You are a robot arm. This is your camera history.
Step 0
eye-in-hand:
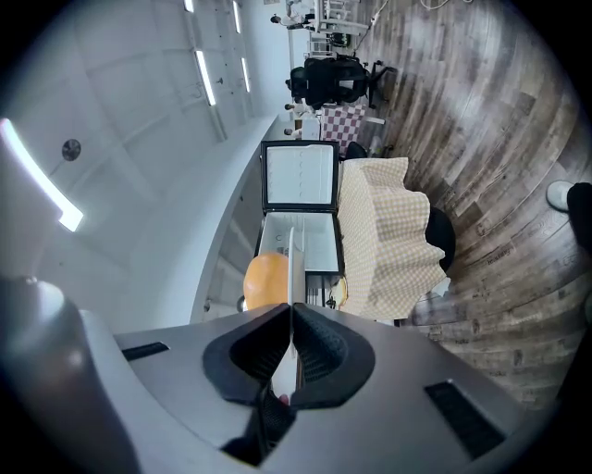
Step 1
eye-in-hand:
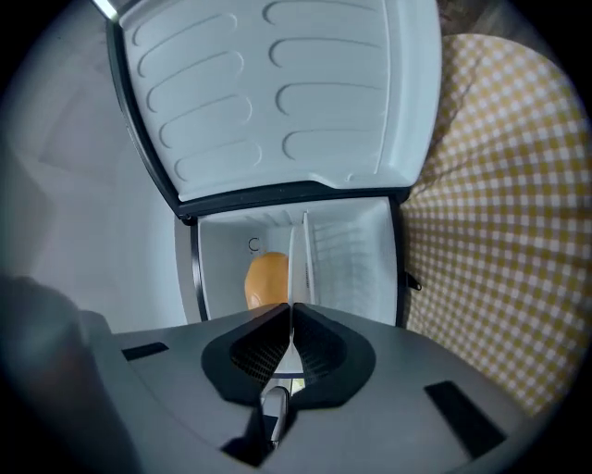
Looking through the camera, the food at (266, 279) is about fourteen centimetres away.
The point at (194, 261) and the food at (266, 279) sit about twenty-four centimetres from each other.
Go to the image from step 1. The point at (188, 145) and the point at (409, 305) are fifty-one centimetres apart.
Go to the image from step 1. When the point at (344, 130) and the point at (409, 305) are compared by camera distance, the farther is the point at (409, 305).
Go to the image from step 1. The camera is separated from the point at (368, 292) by thirty-six centimetres.
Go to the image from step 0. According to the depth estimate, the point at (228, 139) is three hundred sixty-two centimetres from the camera.
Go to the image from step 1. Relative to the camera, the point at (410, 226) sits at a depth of twenty-five centimetres.
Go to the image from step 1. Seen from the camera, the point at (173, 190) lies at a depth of nineteen centimetres.
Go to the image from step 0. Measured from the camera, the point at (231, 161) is two hundred eighty-seven centimetres away.
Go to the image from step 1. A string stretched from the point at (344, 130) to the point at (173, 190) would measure twenty-nine centimetres.
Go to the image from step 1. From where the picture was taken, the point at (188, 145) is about fifteen centimetres away.
